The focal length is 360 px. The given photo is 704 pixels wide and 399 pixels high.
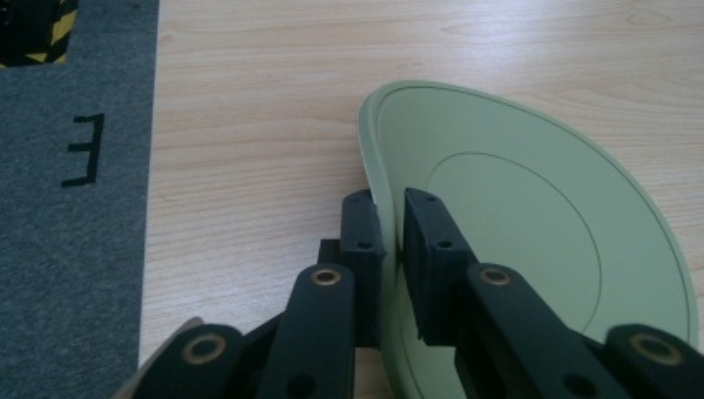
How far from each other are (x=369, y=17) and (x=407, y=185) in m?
0.119

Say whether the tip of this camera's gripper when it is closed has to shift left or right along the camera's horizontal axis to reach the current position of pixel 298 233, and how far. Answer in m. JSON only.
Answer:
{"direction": "left", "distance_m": 0.033}

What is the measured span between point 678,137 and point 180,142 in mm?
254

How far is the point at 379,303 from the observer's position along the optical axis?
3.10 inches

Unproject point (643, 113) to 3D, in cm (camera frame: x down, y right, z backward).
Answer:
(-4.6, 16.0, -19.4)

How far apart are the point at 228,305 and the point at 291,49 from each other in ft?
0.452

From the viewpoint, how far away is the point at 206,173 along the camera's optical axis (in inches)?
6.38

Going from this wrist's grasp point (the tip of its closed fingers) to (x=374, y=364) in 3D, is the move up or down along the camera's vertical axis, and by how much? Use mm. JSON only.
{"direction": "down", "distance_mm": 53}

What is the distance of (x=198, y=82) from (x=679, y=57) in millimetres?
281

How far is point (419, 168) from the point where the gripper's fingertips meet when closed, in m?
0.058

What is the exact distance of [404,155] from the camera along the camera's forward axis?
0.163 m

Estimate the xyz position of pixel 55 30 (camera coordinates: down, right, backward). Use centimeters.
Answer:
(-50.2, -88.1, -106.7)

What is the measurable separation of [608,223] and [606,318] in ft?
0.155

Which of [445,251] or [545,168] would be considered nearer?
[445,251]

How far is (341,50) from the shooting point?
19.9cm

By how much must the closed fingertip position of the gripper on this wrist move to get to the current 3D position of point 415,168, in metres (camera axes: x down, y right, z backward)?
(-0.020, 0.019, -0.050)

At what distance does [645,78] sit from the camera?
0.206 meters

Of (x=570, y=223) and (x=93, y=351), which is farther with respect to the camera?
(x=93, y=351)

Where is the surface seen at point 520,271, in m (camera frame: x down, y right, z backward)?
(0.028, 0.065, -0.137)

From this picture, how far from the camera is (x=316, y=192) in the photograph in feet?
0.529

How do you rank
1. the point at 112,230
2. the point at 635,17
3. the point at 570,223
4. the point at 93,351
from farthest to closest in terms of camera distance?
the point at 112,230
the point at 93,351
the point at 635,17
the point at 570,223

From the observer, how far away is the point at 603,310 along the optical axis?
0.420ft

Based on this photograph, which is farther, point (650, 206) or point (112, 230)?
point (112, 230)

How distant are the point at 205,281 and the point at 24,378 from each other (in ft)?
2.799

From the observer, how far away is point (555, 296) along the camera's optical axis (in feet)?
0.430

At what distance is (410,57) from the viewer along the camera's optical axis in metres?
0.201

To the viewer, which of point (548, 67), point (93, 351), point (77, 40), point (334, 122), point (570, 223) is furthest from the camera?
point (77, 40)
